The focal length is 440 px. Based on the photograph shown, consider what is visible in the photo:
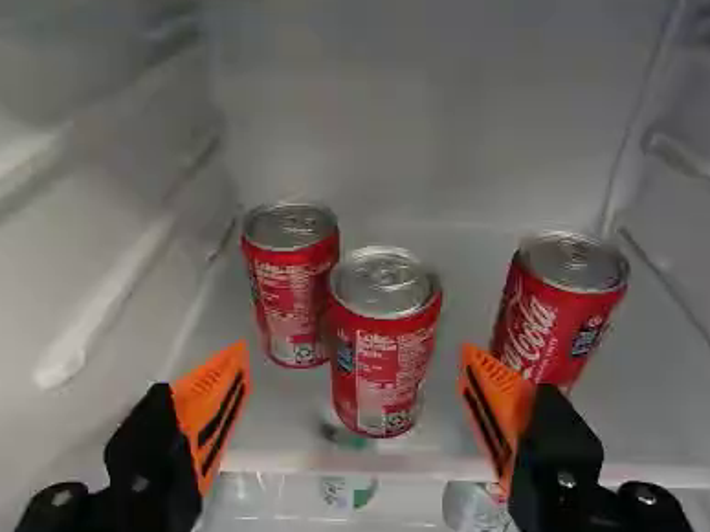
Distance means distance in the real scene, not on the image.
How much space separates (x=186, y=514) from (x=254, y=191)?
1.147 ft

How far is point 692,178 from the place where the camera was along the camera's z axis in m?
0.33

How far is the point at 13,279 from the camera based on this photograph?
0.18m

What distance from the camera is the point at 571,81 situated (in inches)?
14.45

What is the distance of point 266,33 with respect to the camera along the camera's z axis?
0.36m

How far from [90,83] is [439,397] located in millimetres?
284

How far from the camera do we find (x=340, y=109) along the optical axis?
1.282 ft

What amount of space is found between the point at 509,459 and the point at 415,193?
0.33 m

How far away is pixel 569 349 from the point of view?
22.9 cm

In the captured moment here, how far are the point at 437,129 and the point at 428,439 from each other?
0.26 meters

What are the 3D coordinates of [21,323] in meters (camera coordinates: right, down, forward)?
(-0.143, 0.025, 0.186)

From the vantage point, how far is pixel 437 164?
0.42 m

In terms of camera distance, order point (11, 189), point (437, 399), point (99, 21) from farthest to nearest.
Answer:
point (437, 399)
point (99, 21)
point (11, 189)

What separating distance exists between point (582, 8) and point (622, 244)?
21.2 cm

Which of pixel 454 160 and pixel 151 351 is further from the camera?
pixel 454 160

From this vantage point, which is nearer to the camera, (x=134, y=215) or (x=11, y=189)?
(x=11, y=189)

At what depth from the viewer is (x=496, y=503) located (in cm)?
31.4

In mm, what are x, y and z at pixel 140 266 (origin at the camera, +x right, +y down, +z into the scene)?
(-132, 1, 269)

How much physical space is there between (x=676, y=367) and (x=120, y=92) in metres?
0.41

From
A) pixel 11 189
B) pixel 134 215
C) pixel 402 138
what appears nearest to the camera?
pixel 11 189

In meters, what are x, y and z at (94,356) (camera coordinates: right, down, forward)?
(-0.140, 0.049, 0.232)

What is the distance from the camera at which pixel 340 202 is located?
1.455 ft
